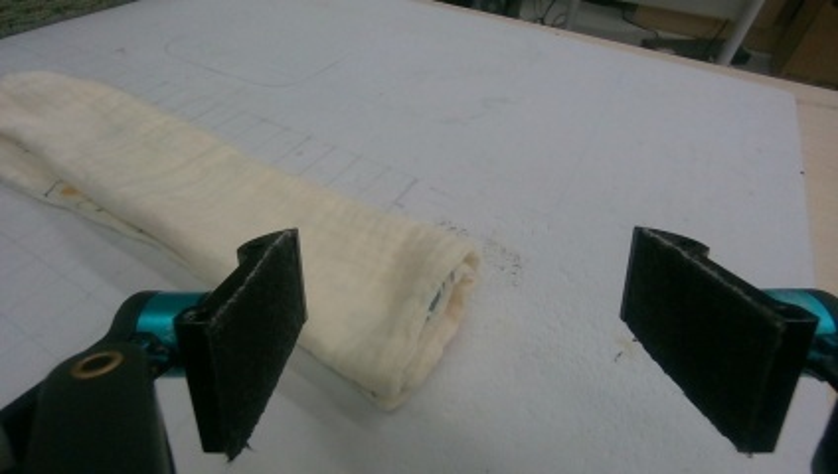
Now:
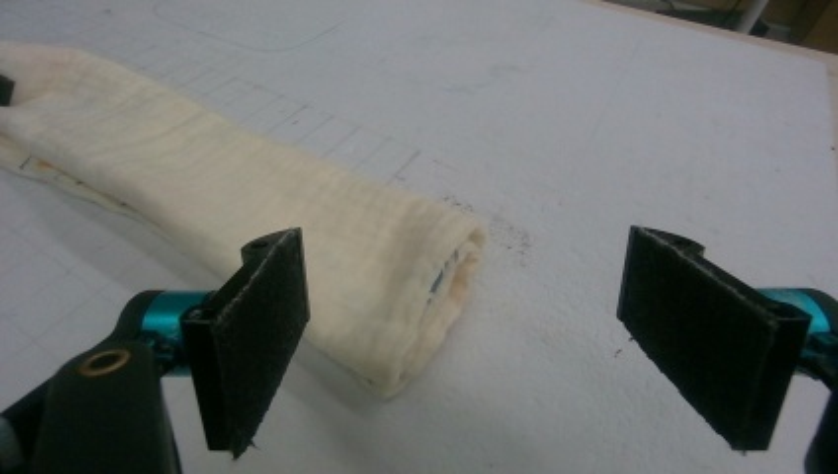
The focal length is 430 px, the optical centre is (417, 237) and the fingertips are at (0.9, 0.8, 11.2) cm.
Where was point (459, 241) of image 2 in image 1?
[455, 263]
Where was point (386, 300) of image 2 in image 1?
[388, 318]
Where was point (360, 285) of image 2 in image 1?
[364, 305]
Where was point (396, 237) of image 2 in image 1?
[397, 261]
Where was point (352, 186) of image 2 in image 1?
[356, 213]
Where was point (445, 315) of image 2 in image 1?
[443, 331]
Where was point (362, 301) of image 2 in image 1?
[366, 319]
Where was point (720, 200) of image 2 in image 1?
[698, 222]
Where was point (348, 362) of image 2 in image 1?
[353, 375]
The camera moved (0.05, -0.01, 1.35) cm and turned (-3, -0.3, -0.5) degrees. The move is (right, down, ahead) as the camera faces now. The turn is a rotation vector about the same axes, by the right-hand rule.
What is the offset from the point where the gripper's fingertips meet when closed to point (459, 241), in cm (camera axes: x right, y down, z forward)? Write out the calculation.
Same point in image 1: (455, 263)
Lens distortion: small
Corrected for the turn = (455, 263) rotated by (3, 0.3, 0.5) degrees = (457, 241)
Shift in x = 457 - 459 = -2 px, too small to triangulate
Estimated depth: about 15.1 cm
Right of the camera = (x - centre x) * depth / focal length = (459 - 417) * 15.1 / 430 = 1.5 cm
Down from the camera = (y - centre y) * depth / focal length = (241 - 237) * 15.1 / 430 = 0.1 cm
From the fingertips = (right, down, depth) - fingertips = (1.5, 0.1, 15.1) - (0.9, 0.8, 11.2) = (0.6, -0.7, 3.9) cm
Between the fingers? no
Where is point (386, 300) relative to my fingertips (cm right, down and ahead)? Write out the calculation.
Same point in image 1: (388, 318)
Lens distortion: small
Corrected for the turn = (388, 318) rotated by (3, 0.3, 0.5) degrees = (390, 295)
Shift in y = 295 - 300 = -5 px, too small to triangulate
Estimated depth: about 14.4 cm
Right of the camera = (x - centre x) * depth / focal length = (386 - 417) * 14.4 / 430 = -1.0 cm
Down from the camera = (y - centre y) * depth / focal length = (300 - 237) * 14.4 / 430 = 2.1 cm
From the fingertips = (right, down, depth) - fingertips = (-1.0, 2.1, 14.4) - (0.9, 0.8, 11.2) = (-1.9, 1.3, 3.2) cm
Between the fingers? no
